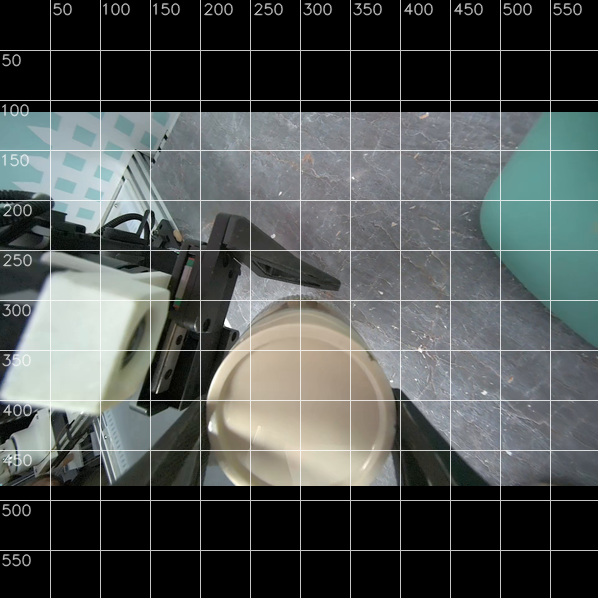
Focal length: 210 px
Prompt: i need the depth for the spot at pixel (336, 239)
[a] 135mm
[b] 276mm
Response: b

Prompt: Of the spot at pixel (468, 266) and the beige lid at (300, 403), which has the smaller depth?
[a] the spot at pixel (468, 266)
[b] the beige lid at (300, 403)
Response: b

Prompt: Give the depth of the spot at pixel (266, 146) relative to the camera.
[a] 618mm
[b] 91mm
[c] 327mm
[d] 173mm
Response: c

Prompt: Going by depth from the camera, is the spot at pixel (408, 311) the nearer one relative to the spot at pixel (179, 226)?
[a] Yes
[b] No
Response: a

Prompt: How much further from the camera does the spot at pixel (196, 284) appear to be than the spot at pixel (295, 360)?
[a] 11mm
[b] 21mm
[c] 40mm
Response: c

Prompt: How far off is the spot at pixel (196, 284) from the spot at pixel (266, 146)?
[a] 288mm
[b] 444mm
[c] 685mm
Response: a

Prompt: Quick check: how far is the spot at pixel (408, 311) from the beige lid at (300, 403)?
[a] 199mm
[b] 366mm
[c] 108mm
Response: a

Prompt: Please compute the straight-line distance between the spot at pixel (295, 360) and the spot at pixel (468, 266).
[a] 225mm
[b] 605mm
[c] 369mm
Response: a

